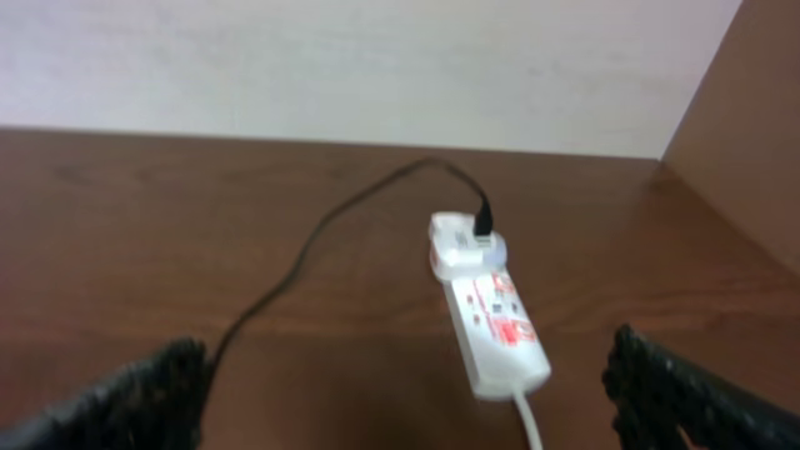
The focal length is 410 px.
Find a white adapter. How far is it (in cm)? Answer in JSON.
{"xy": [506, 363], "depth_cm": 31.9}
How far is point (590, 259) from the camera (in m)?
0.46
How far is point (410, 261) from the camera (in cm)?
43.2
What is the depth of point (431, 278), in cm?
41.7
